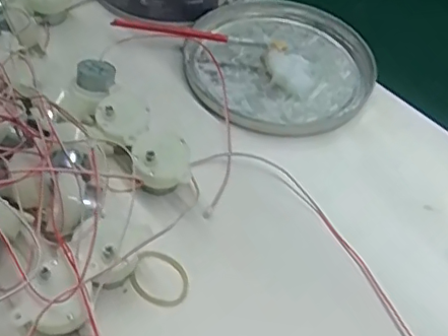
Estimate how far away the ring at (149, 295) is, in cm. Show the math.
Endpoints: (129, 279), (188, 279)
Physical size ≈ 3.0 cm
Size in the image = 188 − 129 = 59 px
Focal length ≈ 580 px
Depth = focal length × physical size / size in the image = 580 × 3.0 / 59 = 29.5 cm
